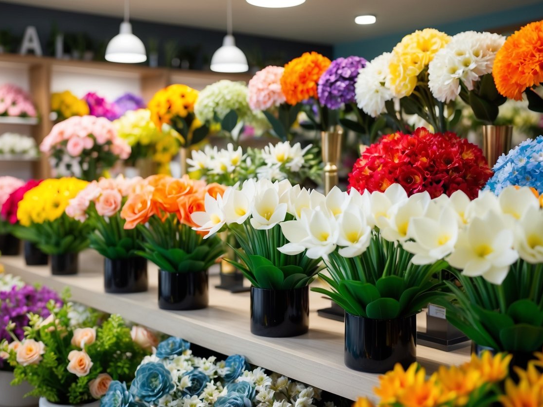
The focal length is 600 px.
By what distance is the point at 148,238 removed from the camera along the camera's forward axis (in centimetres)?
158

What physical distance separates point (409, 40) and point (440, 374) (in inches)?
38.3

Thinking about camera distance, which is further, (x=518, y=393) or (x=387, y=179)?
(x=387, y=179)

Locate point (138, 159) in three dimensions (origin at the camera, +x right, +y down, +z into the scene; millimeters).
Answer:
(-630, -210, 2866)

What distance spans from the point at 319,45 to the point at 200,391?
23.6ft

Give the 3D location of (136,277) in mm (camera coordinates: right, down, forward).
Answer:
(-401, 220, 1798)

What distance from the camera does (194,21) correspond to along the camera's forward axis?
6.49 m

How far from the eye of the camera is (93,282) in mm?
2040

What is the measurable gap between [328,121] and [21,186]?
1.51m

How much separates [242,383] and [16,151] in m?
4.55

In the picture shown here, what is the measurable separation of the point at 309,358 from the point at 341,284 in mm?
199

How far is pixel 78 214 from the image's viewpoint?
6.04 ft

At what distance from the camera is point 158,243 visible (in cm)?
157

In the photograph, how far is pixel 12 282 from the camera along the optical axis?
1.99 meters

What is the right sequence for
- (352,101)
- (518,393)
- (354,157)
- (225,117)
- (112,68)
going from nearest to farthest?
(518,393)
(352,101)
(225,117)
(112,68)
(354,157)

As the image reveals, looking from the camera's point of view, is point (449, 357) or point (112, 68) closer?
point (449, 357)

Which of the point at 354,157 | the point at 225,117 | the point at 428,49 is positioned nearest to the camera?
the point at 428,49

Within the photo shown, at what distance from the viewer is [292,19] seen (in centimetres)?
641

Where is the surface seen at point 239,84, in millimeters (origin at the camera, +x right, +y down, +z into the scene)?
(-119, -444, 2248)

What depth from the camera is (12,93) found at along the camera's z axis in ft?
17.0

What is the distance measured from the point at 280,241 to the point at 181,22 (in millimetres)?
5871

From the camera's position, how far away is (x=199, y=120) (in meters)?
2.52

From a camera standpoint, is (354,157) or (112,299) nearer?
(112,299)
